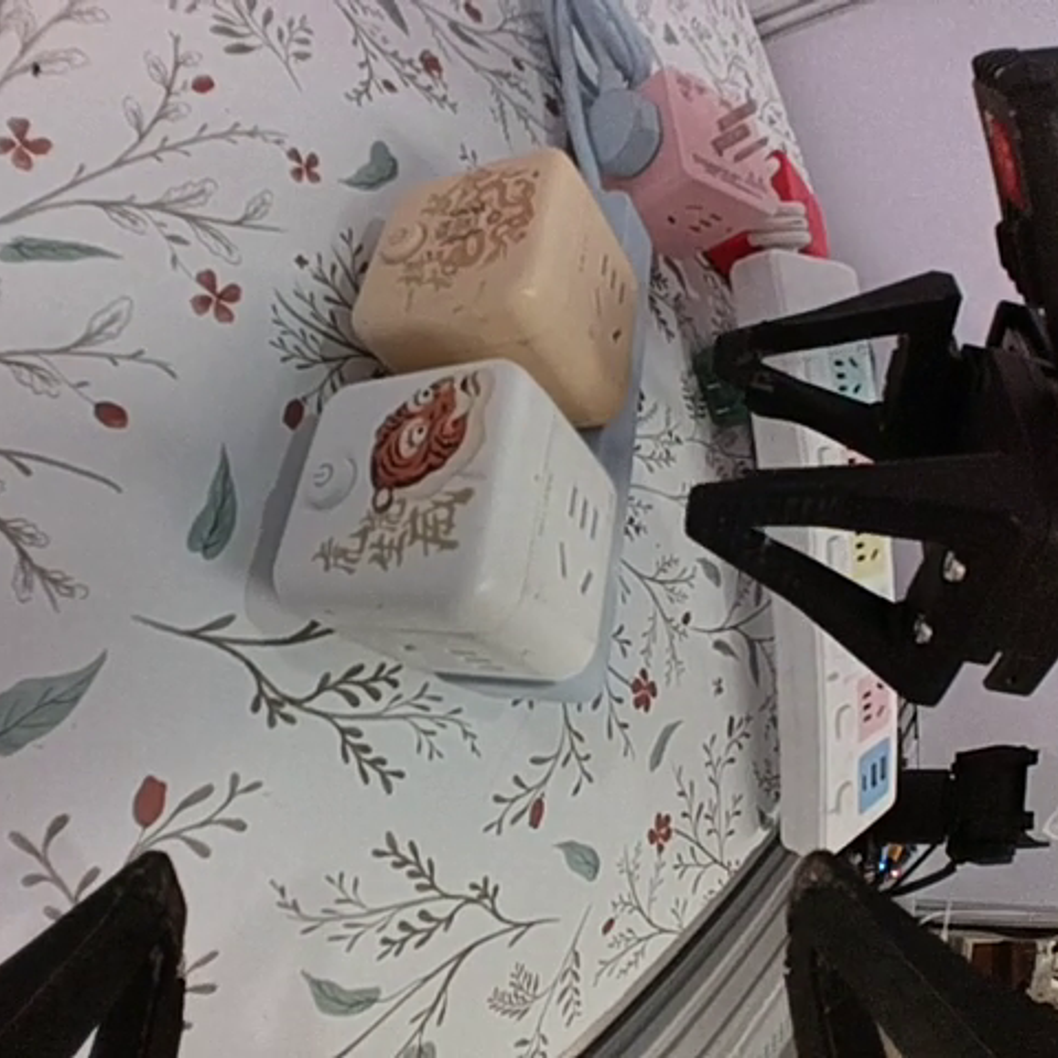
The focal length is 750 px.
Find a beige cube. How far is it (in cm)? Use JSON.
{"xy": [499, 258], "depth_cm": 16.7}
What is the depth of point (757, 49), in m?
0.62
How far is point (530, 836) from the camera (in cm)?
23.3
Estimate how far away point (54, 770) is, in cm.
13.0
